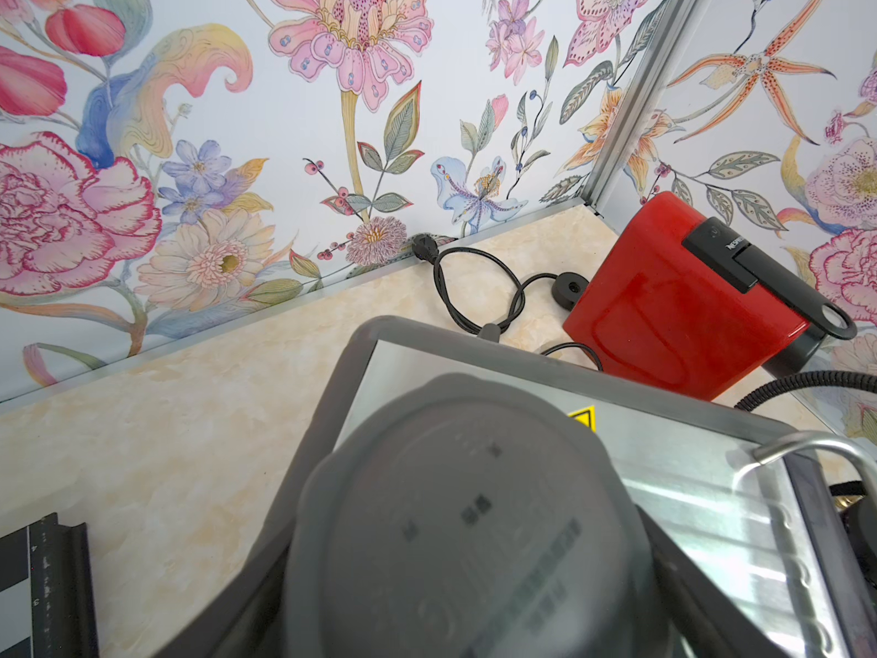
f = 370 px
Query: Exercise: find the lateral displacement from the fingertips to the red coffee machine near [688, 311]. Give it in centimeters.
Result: right: 22
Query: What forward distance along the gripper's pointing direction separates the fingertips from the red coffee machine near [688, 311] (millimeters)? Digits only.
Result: 279
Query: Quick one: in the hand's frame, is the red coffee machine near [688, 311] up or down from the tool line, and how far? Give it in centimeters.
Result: down: 8
